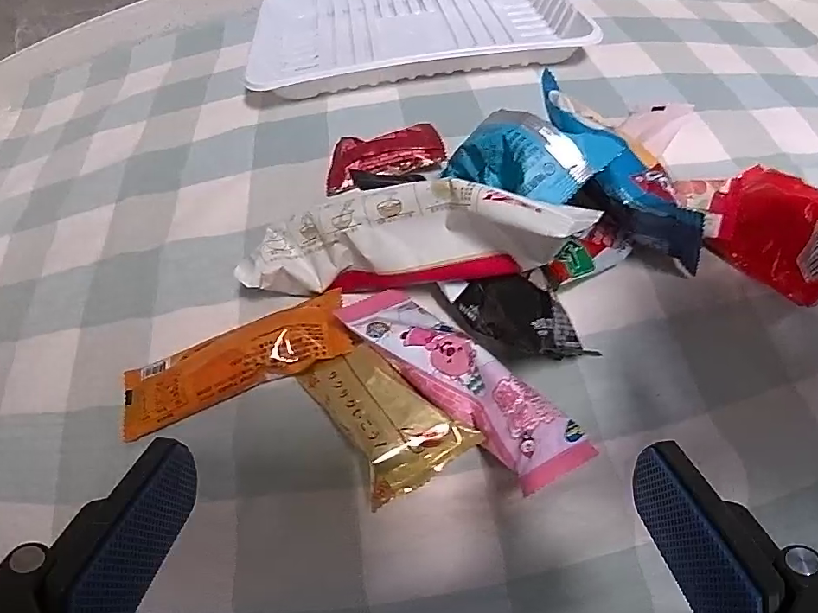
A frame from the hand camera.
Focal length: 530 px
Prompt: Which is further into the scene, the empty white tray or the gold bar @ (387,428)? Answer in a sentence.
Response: Of the empty white tray and the gold bar @ (387,428), the more distant from the viewpoint is the empty white tray.

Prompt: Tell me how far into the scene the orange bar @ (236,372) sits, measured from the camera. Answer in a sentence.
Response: By my estimate, the orange bar @ (236,372) is 28.6 centimeters from the camera.

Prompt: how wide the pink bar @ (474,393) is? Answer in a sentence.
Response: A grasp on the pink bar @ (474,393) requires a jaw opening of about 3.8 centimeters.

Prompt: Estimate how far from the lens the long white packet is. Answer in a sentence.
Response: From the viewpoint of this photo, the long white packet is 29.4 centimeters away.

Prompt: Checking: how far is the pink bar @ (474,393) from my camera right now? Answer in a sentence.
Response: Seen from the camera, the pink bar @ (474,393) lies at a depth of 26.8 centimeters.

